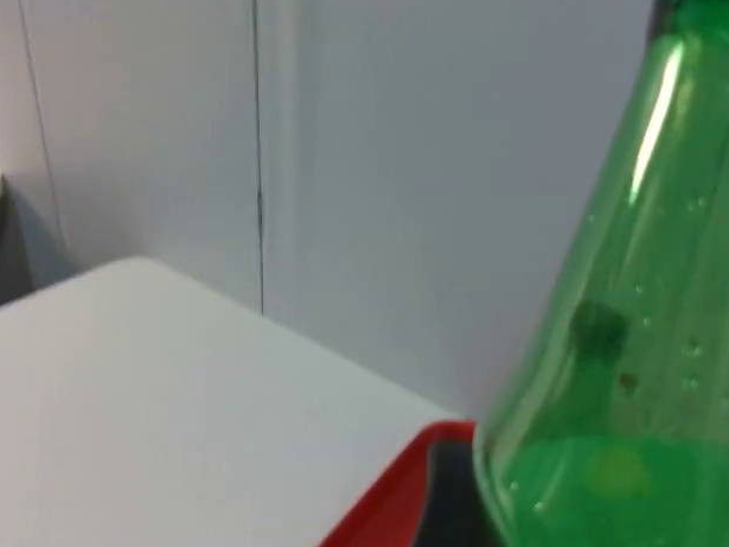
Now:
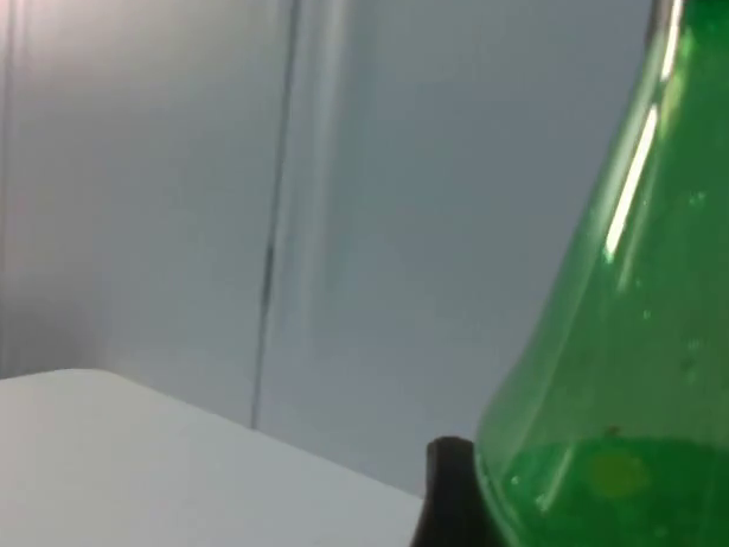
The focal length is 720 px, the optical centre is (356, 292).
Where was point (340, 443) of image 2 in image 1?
[323, 333]
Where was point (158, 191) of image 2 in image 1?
[176, 142]
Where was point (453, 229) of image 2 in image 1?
[385, 213]
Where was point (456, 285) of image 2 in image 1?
[389, 249]
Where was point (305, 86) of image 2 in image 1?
[277, 89]
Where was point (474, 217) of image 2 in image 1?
[398, 208]
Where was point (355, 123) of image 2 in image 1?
[315, 126]
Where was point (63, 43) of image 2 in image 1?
[79, 5]
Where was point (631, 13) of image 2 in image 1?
[489, 95]
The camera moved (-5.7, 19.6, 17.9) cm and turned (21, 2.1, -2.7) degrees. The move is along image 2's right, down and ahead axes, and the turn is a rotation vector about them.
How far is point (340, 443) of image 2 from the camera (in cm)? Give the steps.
Match in image 1: (323, 333)
Lens distortion: small
Corrected for the turn = (323, 333) rotated by (-21, -2.1, 2.7) degrees = (283, 614)
Shift in y = 614 - 443 = 171 px
Pixels from centre = 614 - 292 = 322 px
Depth = (focal length * move down - pixels from centre * move ahead) / shift = (720 * 19.6 - 322 * 17.9) / 171 = (14112 - 5763.8) / 171 = 8348.2 / 171 = 48.8 cm
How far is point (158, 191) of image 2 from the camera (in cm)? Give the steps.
Match in image 1: (176, 142)
Lens distortion: small
Corrected for the turn = (176, 142) rotated by (-21, -2.1, 2.7) degrees = (150, 400)
Shift in y = 400 - 191 = 209 px
Pixels from centre = 400 - 292 = 108 px
Depth = (focal length * move down - pixels from centre * move ahead) / shift = (720 * 19.6 - 108 * 17.9) / 209 = (14112 - 1933.2) / 209 = 12178.8 / 209 = 58.3 cm
